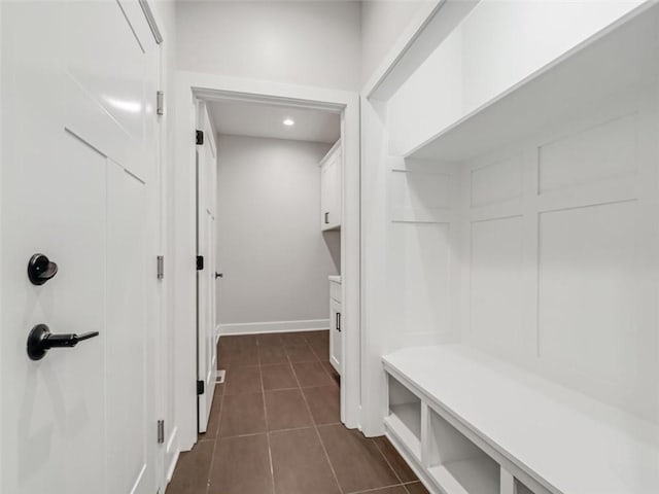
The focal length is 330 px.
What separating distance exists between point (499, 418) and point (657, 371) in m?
0.54

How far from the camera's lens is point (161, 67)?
1492 millimetres

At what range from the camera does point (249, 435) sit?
192 centimetres

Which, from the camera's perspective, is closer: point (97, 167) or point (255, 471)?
point (97, 167)

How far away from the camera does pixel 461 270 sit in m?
2.10

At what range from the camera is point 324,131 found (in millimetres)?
4148

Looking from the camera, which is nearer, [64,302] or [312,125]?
[64,302]

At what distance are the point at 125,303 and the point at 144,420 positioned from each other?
0.52 metres

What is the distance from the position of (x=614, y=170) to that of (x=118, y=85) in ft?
5.94

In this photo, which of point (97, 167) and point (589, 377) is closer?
point (97, 167)

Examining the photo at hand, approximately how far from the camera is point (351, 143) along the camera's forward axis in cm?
198

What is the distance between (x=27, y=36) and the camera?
61 centimetres

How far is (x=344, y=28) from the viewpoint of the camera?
206 centimetres

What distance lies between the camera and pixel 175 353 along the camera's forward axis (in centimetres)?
177

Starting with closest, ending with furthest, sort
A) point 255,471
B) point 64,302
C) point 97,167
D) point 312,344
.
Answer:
point 64,302
point 97,167
point 255,471
point 312,344

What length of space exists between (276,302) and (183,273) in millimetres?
2658

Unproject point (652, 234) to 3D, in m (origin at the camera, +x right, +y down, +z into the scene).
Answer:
(1.12, -0.04, 1.12)

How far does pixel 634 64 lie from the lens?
3.47 ft

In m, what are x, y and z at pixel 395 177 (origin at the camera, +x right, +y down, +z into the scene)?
(0.41, -0.42, 1.99)

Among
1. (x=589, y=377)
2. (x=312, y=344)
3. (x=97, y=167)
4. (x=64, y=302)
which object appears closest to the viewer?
(x=64, y=302)

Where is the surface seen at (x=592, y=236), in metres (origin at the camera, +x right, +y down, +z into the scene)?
(1.08, -0.04, 1.34)

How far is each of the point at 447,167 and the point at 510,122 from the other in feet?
1.98

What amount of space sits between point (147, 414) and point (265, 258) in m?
3.10
